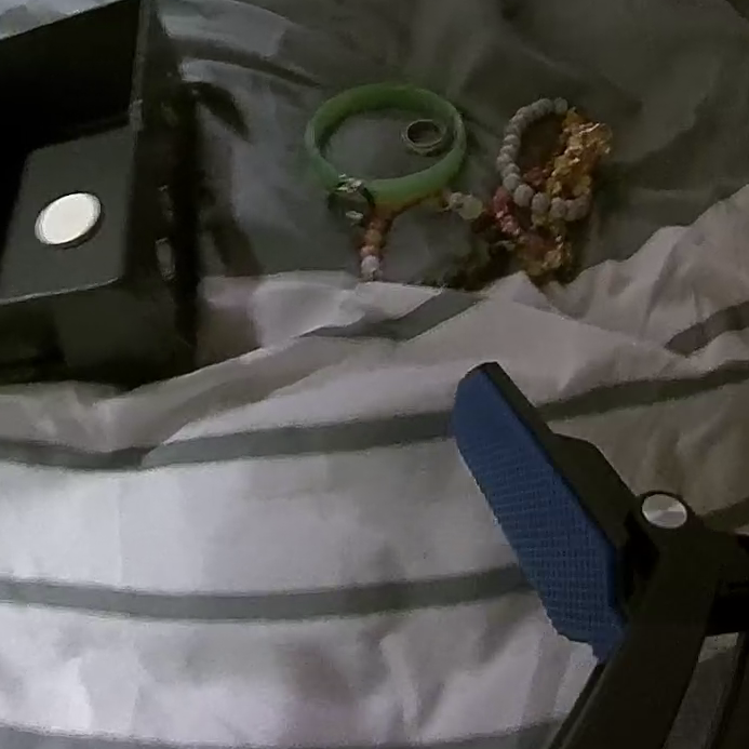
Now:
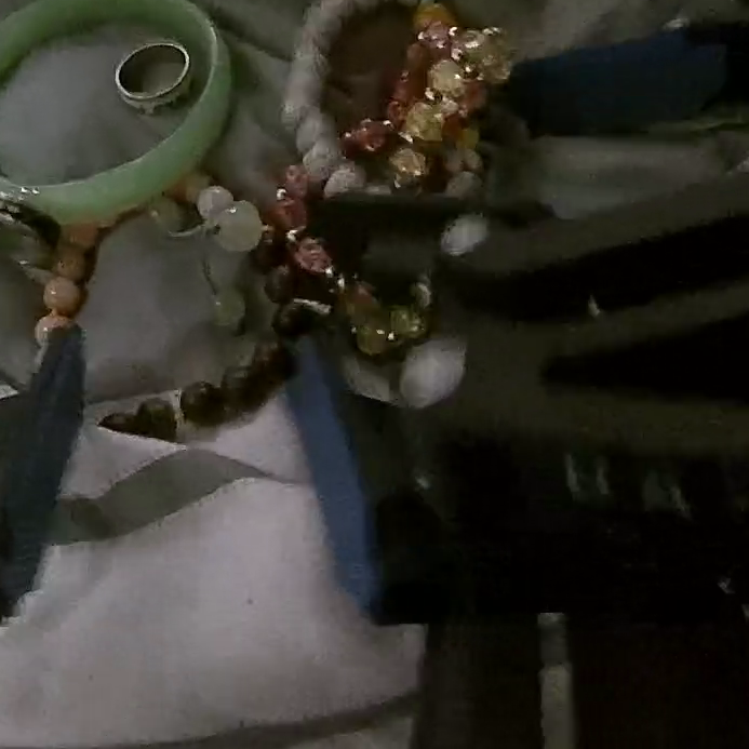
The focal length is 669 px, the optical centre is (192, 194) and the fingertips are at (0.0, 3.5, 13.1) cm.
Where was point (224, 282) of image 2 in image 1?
[461, 234]
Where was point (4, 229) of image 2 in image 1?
[351, 200]
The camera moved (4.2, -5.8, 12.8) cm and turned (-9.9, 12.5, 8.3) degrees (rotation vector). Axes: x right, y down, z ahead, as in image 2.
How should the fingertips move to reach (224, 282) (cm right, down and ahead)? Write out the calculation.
Same point in image 1: (461, 234)
Lens distortion: noticeable, but triangulation still works here
Without the rotation = (461, 234) rotated by (9.9, -12.5, -8.3) degrees = (299, 92)
Disparity in y = 92 - 282 = -190 px
Pixels from centre = 92 - 194 = -102 px
Depth = (focal length × move down - pixels from centre × move ahead) / disparity = (669 × (-5.8) - (-102) × 12.8) / (-190) = (-3880.2 - (-1305.6)) / (-190) = -2574.6 / (-190) = 13.6 cm
Right of the camera = (x - centre x) × depth / focal length = (224 - 192) × 13.6 / 669 = 0.7 cm
Down from the camera = (y - centre y) × depth / focal length = (282 - 194) × 13.6 / 669 = 1.8 cm
Offset = (right, down, depth) - fingertips = (0.7, 1.8, 13.6) - (0.0, 3.5, 13.1) = (0.7, -1.7, 0.5) cm
If I closed now, would that point be between the fingertips? maybe
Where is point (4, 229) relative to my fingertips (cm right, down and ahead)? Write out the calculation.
Same point in image 1: (351, 200)
Lens distortion: small
Without the rotation = (351, 200) rotated by (9.9, -12.5, -8.3) degrees = (194, 72)
Disparity in x = 194 - 4 = 190 px
Pixels from centre = 194 - 192 = 2 px
Depth = (focal length × move right - pixels from centre × move ahead) / disparity = (669 × 4.2 - 2 × 12.8) / 190 = (2809.8 - 25.6) / 190 = 2784.2 / 190 = 14.7 cm
Right of the camera = (x - centre x) × depth / focal length = (4 - 192) × 14.7 / 669 = -4.1 cm
Down from the camera = (y - centre y) × depth / focal length = (229 - 194) × 14.7 / 669 = 0.8 cm
Offset = (right, down, depth) - fingertips = (-4.1, 0.8, 14.7) - (0.0, 3.5, 13.1) = (-4.1, -2.7, 1.6) cm
If I closed now, would that point be between the fingertips? no
